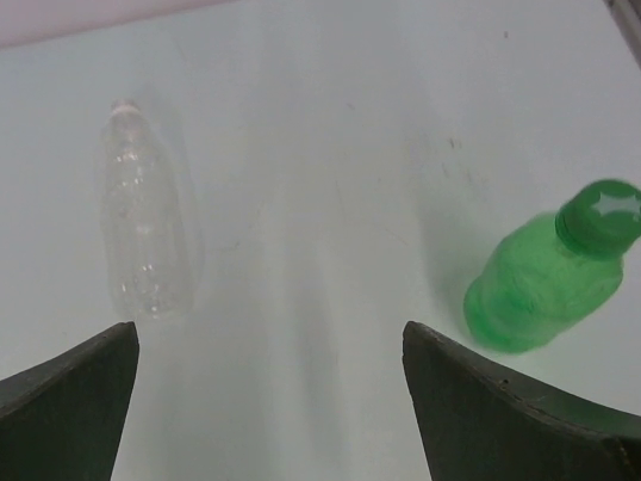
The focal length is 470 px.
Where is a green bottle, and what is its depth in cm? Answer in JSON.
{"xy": [554, 270], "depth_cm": 22.9}
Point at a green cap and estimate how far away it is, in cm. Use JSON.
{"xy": [604, 219], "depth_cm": 19.4}
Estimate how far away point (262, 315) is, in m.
0.367
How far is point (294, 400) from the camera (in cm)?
33.9
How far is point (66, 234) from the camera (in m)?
0.426
